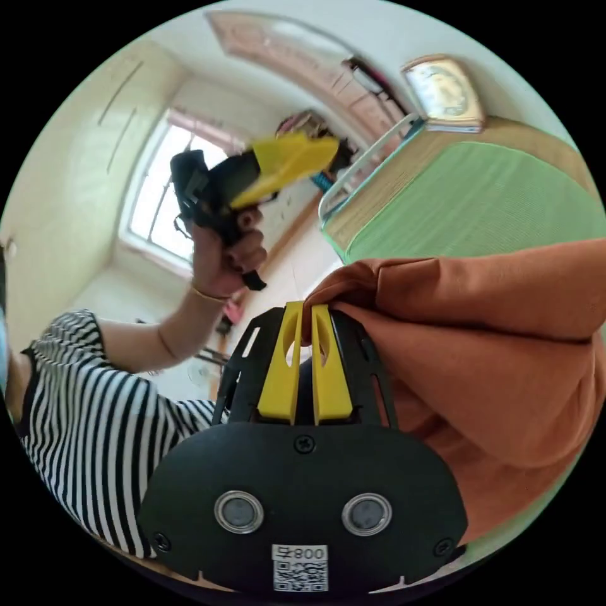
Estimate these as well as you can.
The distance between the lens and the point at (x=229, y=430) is 5 cm.
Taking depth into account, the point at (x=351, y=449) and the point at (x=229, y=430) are 4 cm apart.
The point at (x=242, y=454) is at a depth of 4 cm.
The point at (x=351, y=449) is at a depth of 4 cm.
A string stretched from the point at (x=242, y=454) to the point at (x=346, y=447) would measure 3 cm.
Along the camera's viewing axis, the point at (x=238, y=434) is 4 cm out.
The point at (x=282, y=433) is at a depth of 5 cm.
